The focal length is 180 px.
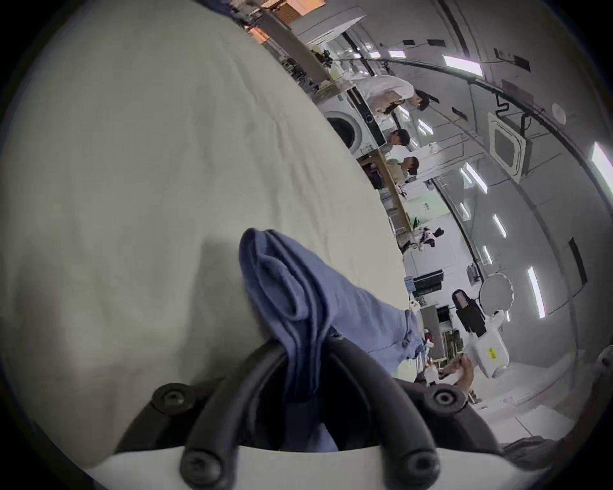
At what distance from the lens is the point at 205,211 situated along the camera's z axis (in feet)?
0.335

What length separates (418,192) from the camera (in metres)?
5.699

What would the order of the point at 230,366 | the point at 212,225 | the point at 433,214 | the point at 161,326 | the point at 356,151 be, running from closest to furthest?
the point at 161,326 < the point at 230,366 < the point at 212,225 < the point at 356,151 < the point at 433,214

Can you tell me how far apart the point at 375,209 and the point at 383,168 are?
987 millimetres

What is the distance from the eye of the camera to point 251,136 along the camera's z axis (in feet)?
0.544

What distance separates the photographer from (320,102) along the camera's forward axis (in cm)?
106.1

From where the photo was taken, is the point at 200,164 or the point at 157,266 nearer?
the point at 157,266

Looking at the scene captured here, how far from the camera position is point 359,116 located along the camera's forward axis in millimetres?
1104

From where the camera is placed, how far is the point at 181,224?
0.086 metres

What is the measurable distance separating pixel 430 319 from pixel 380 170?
310.4cm

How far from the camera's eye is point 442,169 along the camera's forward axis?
5.297m

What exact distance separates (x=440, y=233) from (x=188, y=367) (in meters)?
4.813

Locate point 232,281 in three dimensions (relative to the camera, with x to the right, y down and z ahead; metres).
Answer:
(-0.045, 0.022, 0.103)

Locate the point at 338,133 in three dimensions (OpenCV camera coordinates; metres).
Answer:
(0.256, -0.909, 1.279)

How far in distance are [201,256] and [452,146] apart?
7776 millimetres

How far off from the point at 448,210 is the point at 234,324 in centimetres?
568.9

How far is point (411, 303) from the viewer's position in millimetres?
746

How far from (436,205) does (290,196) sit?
5743 millimetres

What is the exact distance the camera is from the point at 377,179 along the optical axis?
8.005ft

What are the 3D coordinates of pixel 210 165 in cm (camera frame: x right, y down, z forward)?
(-7.1, -5.9, 11.3)

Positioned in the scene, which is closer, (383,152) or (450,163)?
(383,152)

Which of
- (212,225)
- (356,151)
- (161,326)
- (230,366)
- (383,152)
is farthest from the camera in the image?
(383,152)
